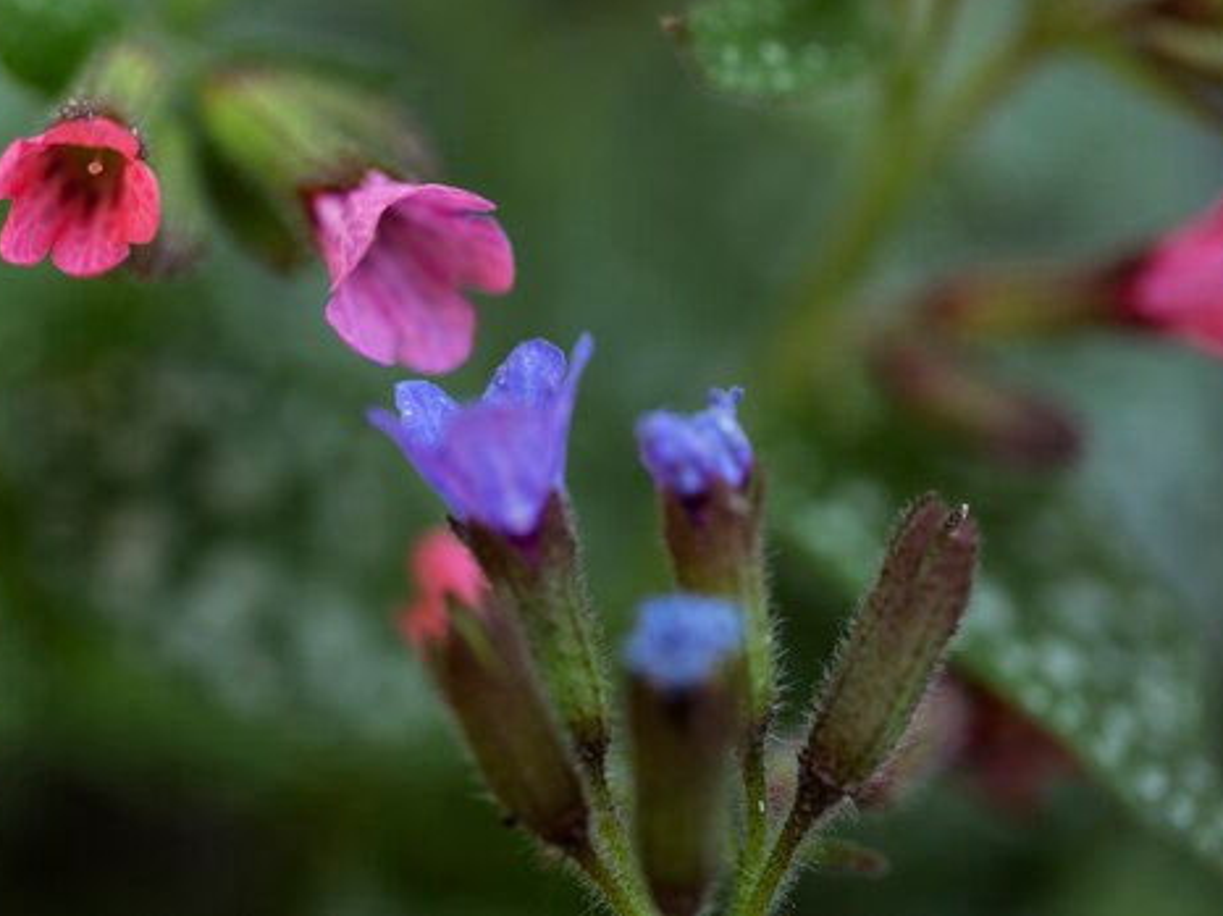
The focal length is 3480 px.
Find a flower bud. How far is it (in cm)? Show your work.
Location: (715, 518)
Edge pixels: (686, 416), (765, 717)
Size in pixels = sqrt((765 - 686)**2 + (717 - 416)**2) = 311 px
True size ~ 1.4 cm
Distance from the camera = focal length * true size / size in pixels = 3480 * 1.4 / 311 = 15.7 cm
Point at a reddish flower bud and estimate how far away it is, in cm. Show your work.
Location: (494, 694)
Edge pixels: (423, 539), (570, 851)
Size in pixels = sqrt((570 - 423)**2 + (851 - 539)**2) = 345 px
True size ~ 1.5 cm
Distance from the camera = focal length * true size / size in pixels = 3480 * 1.5 / 345 = 15.1 cm
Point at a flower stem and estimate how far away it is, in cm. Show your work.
Location: (891, 182)
Edge pixels: (775, 381), (1027, 24)
Size in pixels = sqrt((1027 - 775)**2 + (381 - 24)**2) = 437 px
True size ~ 2.4 cm
Distance from the camera = focal length * true size / size in pixels = 3480 * 2.4 / 437 = 19.1 cm
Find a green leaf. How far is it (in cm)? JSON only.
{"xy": [1069, 652], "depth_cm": 18.5}
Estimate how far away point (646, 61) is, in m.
0.246
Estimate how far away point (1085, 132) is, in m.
0.254
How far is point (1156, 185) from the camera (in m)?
0.252
